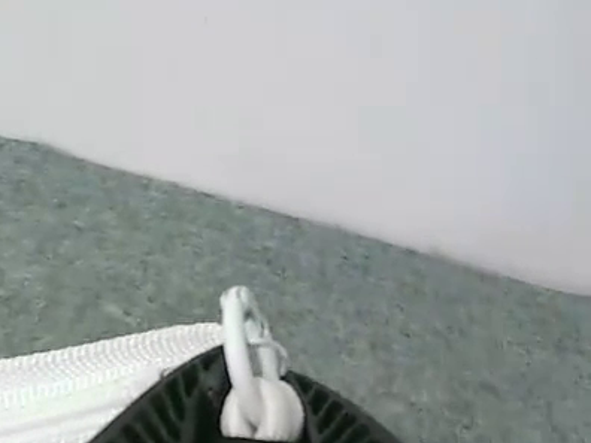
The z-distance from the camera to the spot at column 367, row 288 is 345 millimetres.
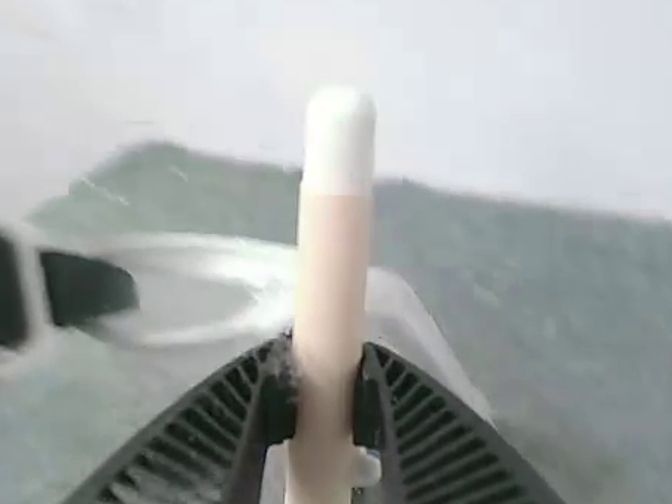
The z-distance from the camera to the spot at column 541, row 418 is 439 millimetres.
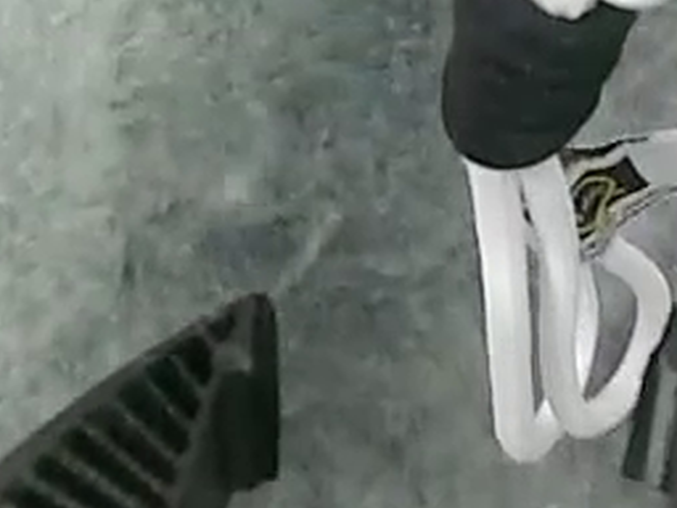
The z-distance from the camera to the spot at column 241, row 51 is 262 millimetres.
